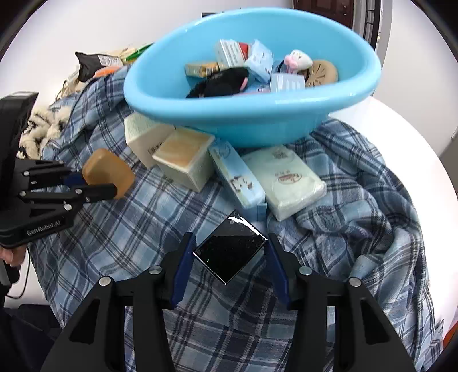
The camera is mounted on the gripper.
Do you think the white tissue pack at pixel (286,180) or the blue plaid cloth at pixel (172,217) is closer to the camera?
white tissue pack

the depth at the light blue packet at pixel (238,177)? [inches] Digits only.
5.8

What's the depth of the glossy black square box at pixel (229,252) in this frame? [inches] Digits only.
4.3

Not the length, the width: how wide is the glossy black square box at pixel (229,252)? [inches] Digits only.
1.6

